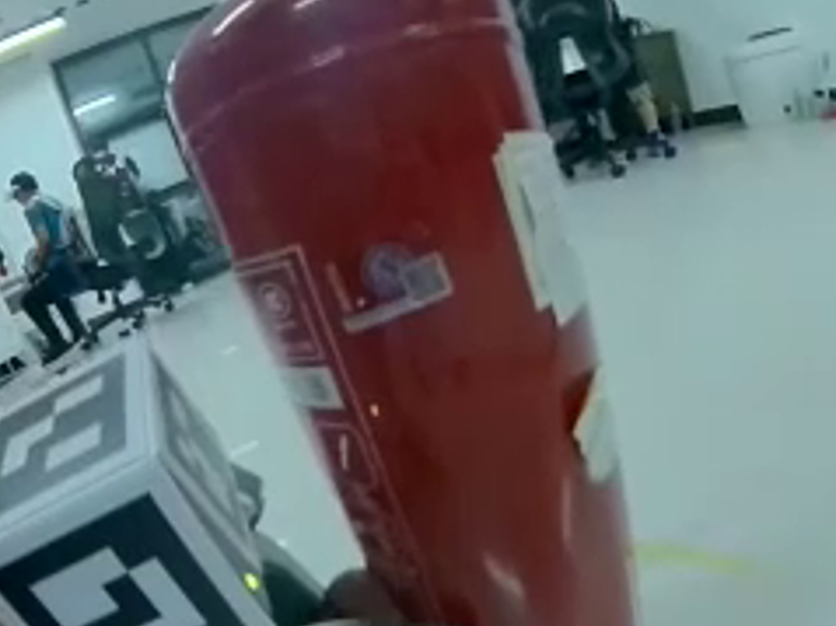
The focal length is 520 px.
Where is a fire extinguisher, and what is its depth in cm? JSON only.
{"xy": [355, 117], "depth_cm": 13.3}
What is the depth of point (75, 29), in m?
4.055
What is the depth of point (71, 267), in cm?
304.6
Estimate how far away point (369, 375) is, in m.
0.158
